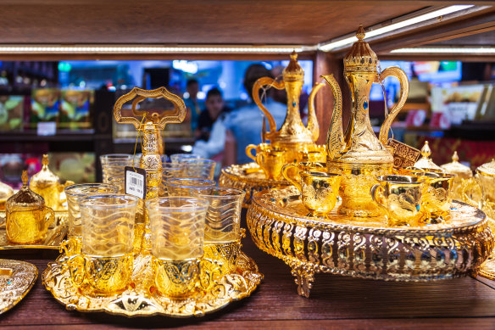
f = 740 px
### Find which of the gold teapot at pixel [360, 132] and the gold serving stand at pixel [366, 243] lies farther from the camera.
That's the gold teapot.

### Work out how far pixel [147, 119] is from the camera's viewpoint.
44.9 in from the camera.

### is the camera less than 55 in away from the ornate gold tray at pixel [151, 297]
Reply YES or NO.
YES.

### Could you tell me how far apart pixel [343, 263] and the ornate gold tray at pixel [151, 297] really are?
I get 10.1 in.

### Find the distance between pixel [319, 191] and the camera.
Looks like 41.3 in.

